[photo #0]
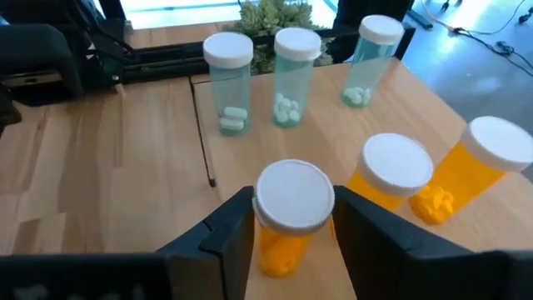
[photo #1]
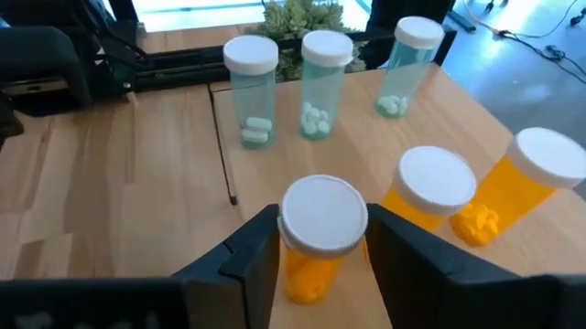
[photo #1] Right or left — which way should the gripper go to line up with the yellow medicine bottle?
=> right
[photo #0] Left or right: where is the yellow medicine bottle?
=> right
